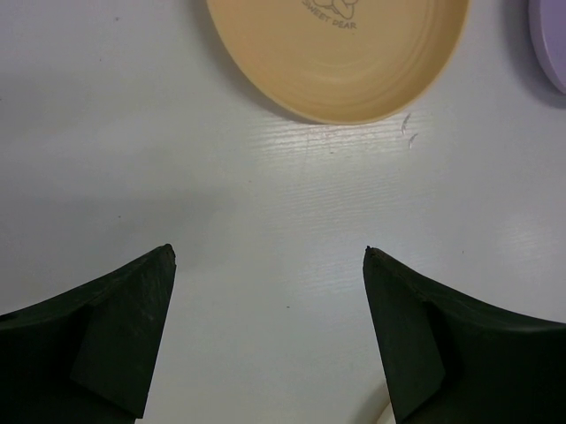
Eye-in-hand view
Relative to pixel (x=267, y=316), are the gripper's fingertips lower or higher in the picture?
higher
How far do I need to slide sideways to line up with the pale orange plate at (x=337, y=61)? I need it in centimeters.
4.7 cm to the right
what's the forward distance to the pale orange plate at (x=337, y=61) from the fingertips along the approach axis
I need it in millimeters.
177 mm
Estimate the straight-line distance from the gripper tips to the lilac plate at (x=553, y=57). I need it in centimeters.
33.5 cm
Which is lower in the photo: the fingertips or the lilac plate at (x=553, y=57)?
the fingertips
